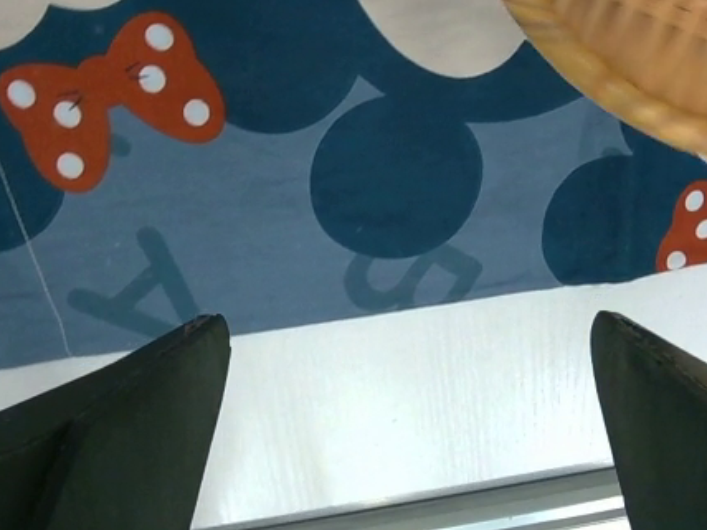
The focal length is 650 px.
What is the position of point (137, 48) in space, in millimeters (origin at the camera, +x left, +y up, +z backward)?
(79, 79, -240)

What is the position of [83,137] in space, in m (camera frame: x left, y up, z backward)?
(0.103, 0.049, -0.253)

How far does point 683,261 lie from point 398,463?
6.97 inches

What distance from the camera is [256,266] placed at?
0.930 ft

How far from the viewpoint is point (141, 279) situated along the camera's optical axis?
0.927 feet

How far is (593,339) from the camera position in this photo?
0.473 feet

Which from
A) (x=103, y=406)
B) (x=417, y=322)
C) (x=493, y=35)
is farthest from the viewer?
(x=417, y=322)

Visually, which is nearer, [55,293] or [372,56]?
[372,56]

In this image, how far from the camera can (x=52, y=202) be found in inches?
10.40

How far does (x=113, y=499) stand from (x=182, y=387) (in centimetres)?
2.9

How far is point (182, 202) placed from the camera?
0.878 ft

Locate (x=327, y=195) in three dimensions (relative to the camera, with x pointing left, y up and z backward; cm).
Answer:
(1.0, 2.9, -27.1)

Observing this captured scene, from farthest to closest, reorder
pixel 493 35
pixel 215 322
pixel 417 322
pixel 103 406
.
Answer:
pixel 417 322, pixel 493 35, pixel 215 322, pixel 103 406

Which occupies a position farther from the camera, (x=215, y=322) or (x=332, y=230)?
(x=332, y=230)

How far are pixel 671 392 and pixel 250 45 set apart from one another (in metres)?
0.20

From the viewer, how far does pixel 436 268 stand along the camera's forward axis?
29.0 cm

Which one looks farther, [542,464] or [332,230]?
[542,464]

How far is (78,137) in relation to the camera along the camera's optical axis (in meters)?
0.25

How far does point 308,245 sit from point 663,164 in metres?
0.16

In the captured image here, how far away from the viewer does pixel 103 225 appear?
0.27 m

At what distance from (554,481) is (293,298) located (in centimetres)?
19.0

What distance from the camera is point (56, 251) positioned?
274mm

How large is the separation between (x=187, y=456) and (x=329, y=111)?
0.534ft
